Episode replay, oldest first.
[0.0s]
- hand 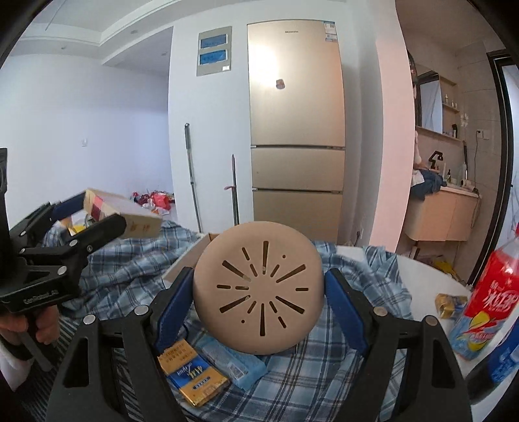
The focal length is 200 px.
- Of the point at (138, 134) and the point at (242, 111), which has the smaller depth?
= point at (242, 111)
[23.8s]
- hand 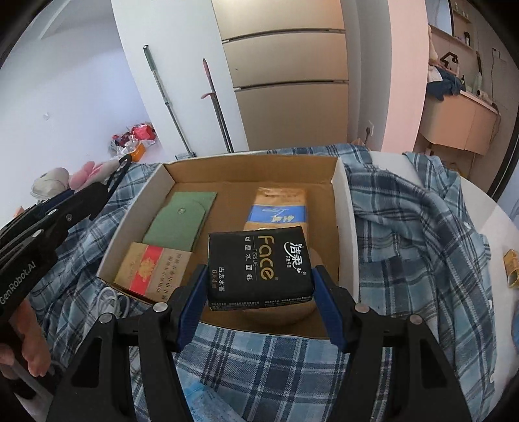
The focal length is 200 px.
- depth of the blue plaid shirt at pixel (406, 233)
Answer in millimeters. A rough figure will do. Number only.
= 163
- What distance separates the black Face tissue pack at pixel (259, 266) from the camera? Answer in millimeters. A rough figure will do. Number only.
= 114
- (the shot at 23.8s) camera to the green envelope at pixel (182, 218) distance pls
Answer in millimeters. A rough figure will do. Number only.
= 227
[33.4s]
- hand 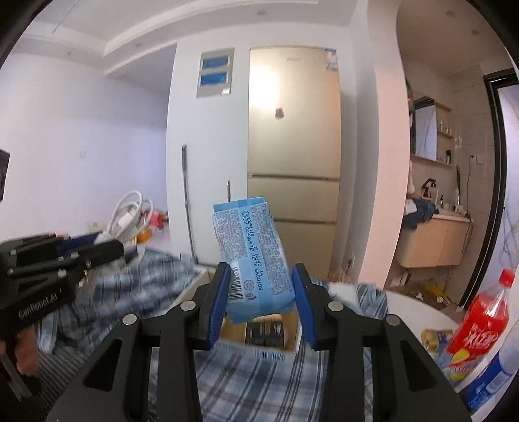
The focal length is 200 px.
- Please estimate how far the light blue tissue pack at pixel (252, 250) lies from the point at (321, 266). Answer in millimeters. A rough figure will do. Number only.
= 1149
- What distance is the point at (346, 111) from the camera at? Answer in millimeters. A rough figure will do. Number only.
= 1365
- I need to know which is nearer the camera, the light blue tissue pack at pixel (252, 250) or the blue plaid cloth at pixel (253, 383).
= light blue tissue pack
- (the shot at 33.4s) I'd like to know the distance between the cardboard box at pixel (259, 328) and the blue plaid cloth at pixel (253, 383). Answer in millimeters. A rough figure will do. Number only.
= 99
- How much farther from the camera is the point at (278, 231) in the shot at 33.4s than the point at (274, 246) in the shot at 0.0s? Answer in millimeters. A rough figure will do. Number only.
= 1040
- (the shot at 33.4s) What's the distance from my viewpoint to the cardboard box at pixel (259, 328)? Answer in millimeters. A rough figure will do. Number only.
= 296
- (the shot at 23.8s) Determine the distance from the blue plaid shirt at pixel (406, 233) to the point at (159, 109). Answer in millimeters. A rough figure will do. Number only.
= 1764
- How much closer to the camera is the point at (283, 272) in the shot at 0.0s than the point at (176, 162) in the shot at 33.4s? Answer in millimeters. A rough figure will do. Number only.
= 1597
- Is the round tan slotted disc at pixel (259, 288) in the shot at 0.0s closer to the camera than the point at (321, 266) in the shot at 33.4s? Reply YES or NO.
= YES
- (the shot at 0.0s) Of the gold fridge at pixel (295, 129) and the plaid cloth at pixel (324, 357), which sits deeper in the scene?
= gold fridge
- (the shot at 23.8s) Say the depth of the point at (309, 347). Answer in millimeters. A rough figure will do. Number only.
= 130
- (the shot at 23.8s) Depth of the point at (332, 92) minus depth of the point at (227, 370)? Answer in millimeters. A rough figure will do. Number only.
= 586
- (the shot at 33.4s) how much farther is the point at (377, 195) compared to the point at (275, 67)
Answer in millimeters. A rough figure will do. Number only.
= 154
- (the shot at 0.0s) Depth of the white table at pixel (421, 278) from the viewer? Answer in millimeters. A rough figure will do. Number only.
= 322
